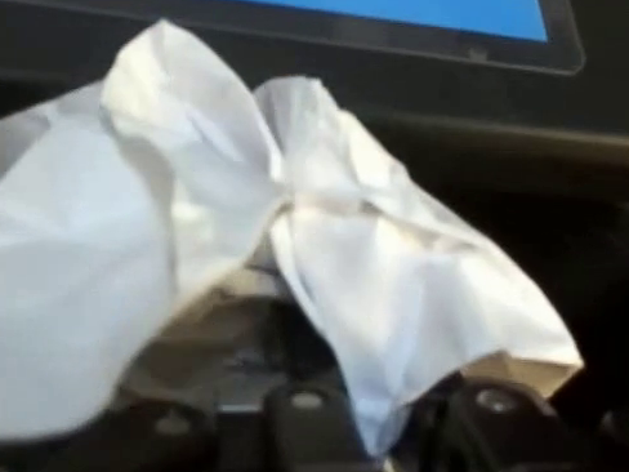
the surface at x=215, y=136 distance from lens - 14.9 centimeters
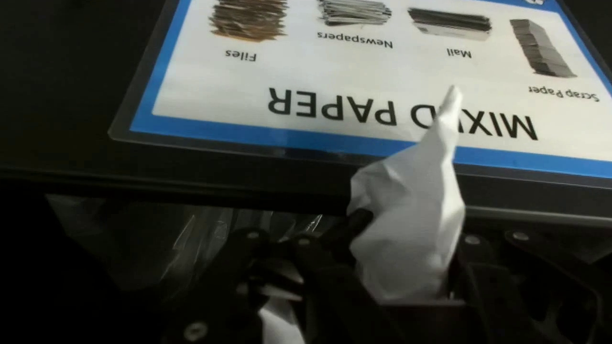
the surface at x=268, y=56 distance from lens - 19.5 centimeters
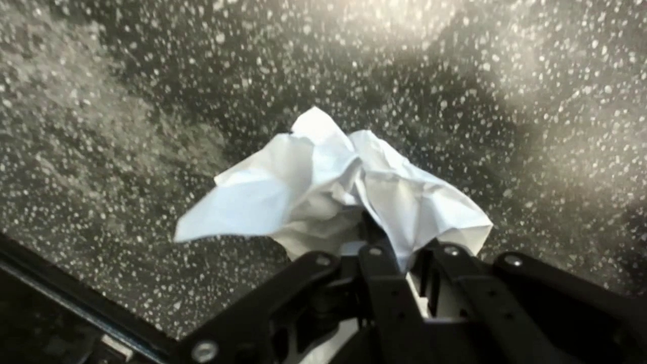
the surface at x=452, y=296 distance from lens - 10.7 centimeters
